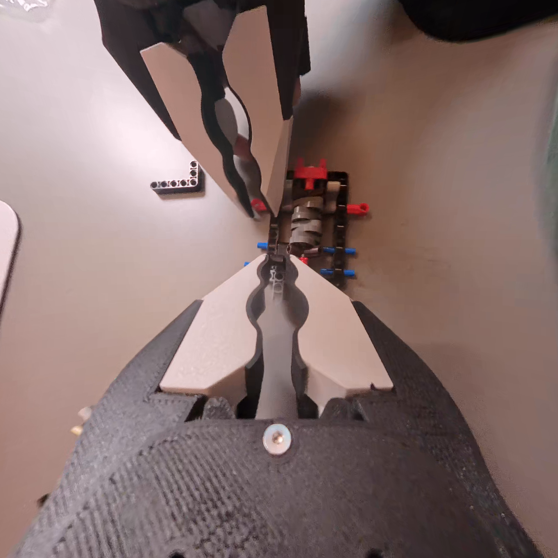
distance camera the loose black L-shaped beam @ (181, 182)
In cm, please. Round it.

~19cm

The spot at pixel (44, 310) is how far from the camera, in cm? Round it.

~18cm

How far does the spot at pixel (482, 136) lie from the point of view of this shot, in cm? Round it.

~19cm

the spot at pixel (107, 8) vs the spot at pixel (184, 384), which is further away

the spot at pixel (107, 8)

